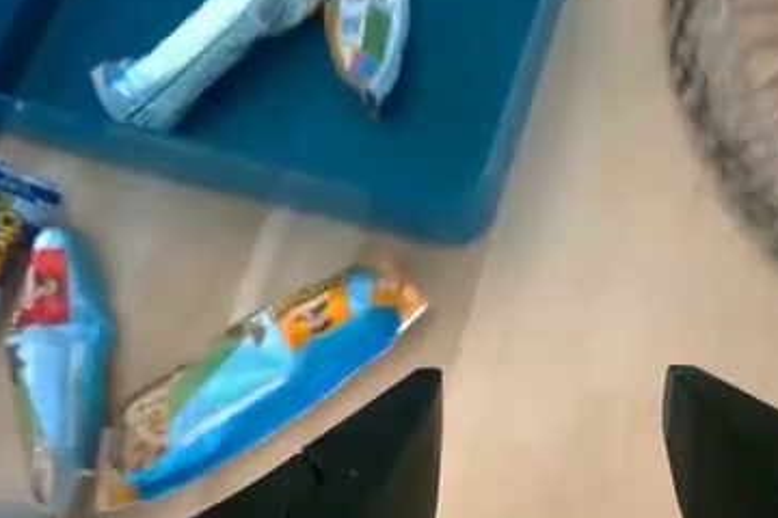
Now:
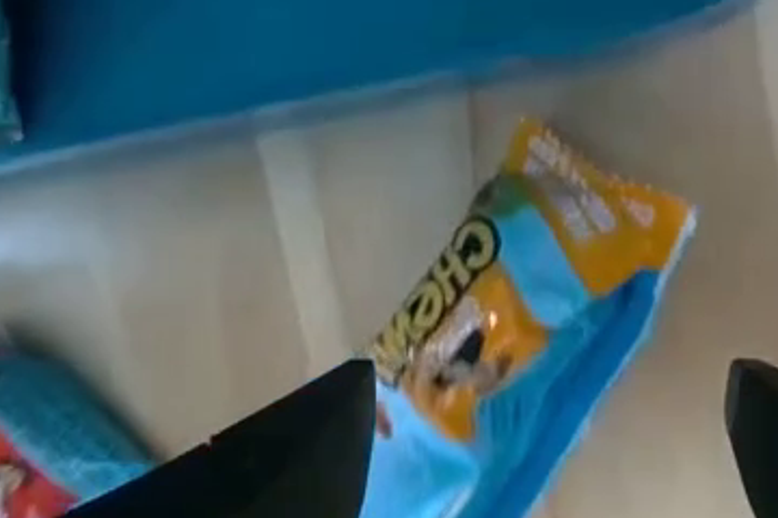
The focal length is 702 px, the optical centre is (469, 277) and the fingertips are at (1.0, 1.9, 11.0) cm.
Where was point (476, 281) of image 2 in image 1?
[333, 288]
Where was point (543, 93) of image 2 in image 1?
[396, 244]
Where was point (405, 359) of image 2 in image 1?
[288, 307]
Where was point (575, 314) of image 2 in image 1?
[365, 310]
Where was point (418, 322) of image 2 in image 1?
[302, 296]
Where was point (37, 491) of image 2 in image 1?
[62, 300]
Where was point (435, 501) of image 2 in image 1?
[262, 373]
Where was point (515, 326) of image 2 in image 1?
[341, 309]
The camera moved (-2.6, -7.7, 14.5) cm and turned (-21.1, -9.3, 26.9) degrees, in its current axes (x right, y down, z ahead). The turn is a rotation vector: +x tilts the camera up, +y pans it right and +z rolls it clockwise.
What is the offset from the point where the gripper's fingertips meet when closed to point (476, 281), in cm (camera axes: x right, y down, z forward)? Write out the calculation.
Same point in image 1: (333, 288)
Lens distortion: small
Corrected for the turn = (333, 288) rotated by (21.1, 9.3, -26.9) degrees = (401, 68)
Shift in y = 68 - 281 = -213 px
Pixels from centre = 68 - 277 = -209 px
Depth = (focal length · move down - pixels from centre · move ahead) / shift = (702 · (-7.7) - (-209) · 14.5) / (-213) = (-5405.4 - (-3030.5)) / (-213) = -2374.9 / (-213) = 11.1 cm
Right of the camera = (x - centre x) · depth / focal length = (476 - 469) · 11.1 / 702 = 0.1 cm
Down from the camera = (y - centre y) · depth / focal length = (281 - 277) · 11.1 / 702 = 0.1 cm
Offset = (right, down, depth) - fingertips = (0.1, 0.1, 11.1) - (1.0, 1.9, 11.0) = (-0.9, -1.8, 0.1) cm
If I closed now, would that point be between the fingertips? maybe
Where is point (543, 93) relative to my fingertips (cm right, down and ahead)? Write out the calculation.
Same point in image 1: (396, 244)
Lens distortion: small
Corrected for the turn = (396, 244) rotated by (21.1, 9.3, -26.9) degrees = (435, -8)
Shift in x = 435 - 543 = -108 px
Pixels from centre = 435 - 469 = -34 px
Depth = (focal length · move right - pixels from centre · move ahead) / shift = (702 · (-2.6) - (-34) · 14.5) / (-108) = (-1825.2 - (-493)) / (-108) = -1332.2 / (-108) = 12.3 cm
Right of the camera = (x - centre x) · depth / focal length = (543 - 469) · 12.3 / 702 = 1.3 cm
Down from the camera = (y - centre y) · depth / focal length = (93 - 277) · 12.3 / 702 = -3.2 cm
Offset = (right, down, depth) - fingertips = (1.3, -3.2, 12.3) - (1.0, 1.9, 11.0) = (0.3, -5.1, 1.3) cm
If I closed now, would that point be between the fingertips? no
